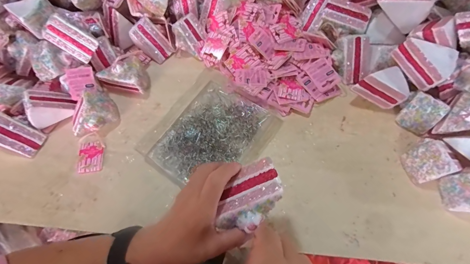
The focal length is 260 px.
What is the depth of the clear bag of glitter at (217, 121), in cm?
48.6
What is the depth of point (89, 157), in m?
0.48
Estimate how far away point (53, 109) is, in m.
0.48
